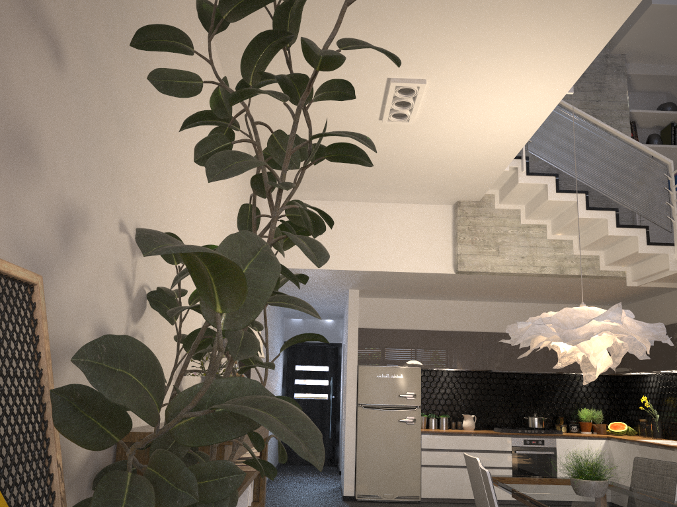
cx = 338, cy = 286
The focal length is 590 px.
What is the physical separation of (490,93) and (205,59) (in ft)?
10.2

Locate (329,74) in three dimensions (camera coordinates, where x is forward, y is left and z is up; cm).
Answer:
(413, 6, 149)

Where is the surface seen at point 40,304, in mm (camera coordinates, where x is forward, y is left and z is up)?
(1426, 726, -46)

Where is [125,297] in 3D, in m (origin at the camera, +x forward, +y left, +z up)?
(2.29, 0.83, -0.05)

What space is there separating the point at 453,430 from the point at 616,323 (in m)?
4.40

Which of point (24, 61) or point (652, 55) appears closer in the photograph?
point (24, 61)

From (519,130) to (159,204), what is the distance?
335 centimetres

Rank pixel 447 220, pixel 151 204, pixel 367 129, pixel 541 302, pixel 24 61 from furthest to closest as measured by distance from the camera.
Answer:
pixel 541 302 > pixel 447 220 > pixel 367 129 > pixel 151 204 > pixel 24 61

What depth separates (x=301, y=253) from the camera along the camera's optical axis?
264 inches

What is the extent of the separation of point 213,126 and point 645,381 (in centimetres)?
681

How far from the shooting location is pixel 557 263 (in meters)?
6.58

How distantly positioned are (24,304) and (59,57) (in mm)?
716

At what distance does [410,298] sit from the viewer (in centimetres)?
847

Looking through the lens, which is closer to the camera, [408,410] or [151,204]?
[151,204]

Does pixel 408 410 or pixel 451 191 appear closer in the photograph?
pixel 451 191

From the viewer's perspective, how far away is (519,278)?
6856mm

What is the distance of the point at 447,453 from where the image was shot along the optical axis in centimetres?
759

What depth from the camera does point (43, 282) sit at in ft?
5.31

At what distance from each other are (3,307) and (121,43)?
1.28m

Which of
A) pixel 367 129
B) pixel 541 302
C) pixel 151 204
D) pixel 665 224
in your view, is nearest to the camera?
pixel 151 204

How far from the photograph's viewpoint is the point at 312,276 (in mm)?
7140

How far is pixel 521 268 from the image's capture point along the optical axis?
656cm

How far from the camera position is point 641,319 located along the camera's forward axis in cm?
808
